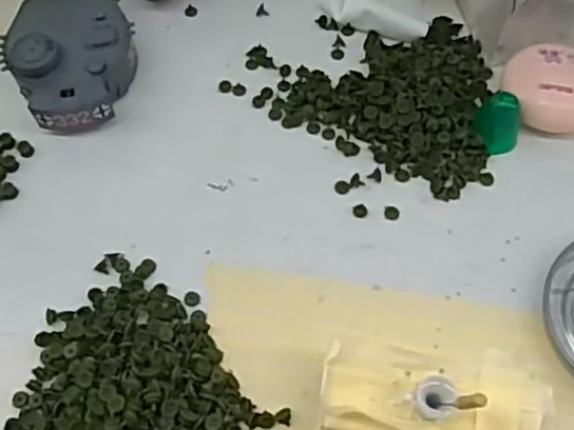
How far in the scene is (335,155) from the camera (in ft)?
1.15

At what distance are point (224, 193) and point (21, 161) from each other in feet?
0.35

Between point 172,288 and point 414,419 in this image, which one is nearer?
point 414,419

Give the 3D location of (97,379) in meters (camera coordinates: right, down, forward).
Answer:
(-0.079, 0.068, 0.287)

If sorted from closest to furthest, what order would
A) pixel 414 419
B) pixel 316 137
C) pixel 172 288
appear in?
1. pixel 414 419
2. pixel 172 288
3. pixel 316 137

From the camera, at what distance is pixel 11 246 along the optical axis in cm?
33.1

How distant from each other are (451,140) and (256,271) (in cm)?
11.5

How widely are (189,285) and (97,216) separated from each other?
59 mm

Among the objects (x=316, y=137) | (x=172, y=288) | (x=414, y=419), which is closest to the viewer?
(x=414, y=419)

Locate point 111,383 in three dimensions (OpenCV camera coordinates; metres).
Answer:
(-0.073, 0.069, 0.287)

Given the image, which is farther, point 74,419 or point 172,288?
point 172,288

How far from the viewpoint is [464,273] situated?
323 millimetres

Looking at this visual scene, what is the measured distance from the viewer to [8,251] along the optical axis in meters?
0.33

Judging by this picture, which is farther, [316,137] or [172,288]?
[316,137]

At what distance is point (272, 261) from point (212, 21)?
0.15m

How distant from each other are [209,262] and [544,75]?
0.19 m

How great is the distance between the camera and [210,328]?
1.019 feet

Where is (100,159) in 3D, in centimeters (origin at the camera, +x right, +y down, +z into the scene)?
(-9.5, -2.9, 35.2)

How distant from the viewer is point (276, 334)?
0.31 metres

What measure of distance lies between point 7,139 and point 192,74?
0.10 meters

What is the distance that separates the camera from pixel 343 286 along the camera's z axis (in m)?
0.32

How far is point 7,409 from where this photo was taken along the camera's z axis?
29.5 centimetres

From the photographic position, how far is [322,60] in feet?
1.24
